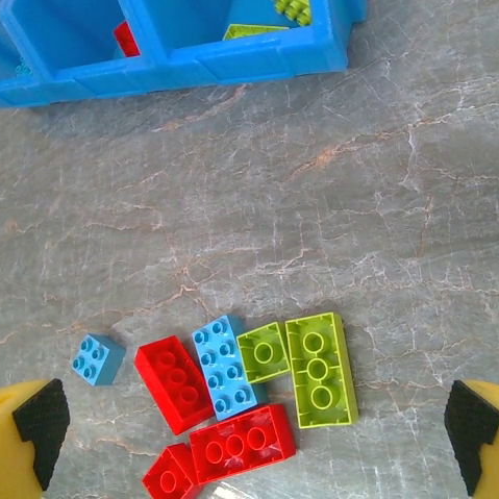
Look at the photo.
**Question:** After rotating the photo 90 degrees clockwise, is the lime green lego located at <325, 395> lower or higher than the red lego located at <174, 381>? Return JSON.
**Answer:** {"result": "lower"}

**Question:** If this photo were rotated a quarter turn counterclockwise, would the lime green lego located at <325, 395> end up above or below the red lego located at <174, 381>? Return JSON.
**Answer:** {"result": "above"}

